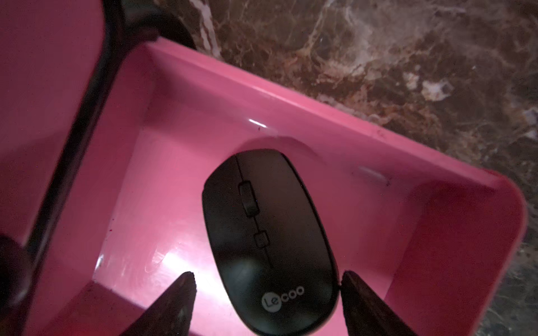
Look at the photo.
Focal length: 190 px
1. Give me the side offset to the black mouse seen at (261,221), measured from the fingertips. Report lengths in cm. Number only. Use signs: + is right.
-0.3
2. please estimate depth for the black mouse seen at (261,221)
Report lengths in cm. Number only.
9.3
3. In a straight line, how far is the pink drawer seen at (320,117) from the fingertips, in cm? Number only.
7.8
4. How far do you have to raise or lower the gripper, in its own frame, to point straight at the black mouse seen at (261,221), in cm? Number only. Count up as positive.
+2.6
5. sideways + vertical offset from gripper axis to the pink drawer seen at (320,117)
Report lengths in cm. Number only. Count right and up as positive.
(+2.3, +7.1)
